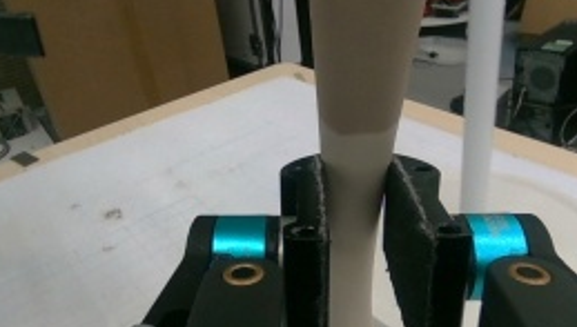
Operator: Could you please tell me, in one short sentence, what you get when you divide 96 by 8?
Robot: Dividing 96 by 8 gives 12.
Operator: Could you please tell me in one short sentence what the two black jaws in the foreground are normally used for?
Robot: They are normally used to grip and hold objects.
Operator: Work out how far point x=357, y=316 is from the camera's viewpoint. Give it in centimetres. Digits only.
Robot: 12.0
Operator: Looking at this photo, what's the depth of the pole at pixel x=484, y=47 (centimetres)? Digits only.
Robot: 27.8
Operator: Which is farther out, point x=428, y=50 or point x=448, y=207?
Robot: point x=428, y=50
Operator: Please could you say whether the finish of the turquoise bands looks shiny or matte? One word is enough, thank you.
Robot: Shiny
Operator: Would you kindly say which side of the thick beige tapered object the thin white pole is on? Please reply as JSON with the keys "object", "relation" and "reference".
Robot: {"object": "thin white pole", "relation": "to the right of", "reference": "thick beige tapered object"}
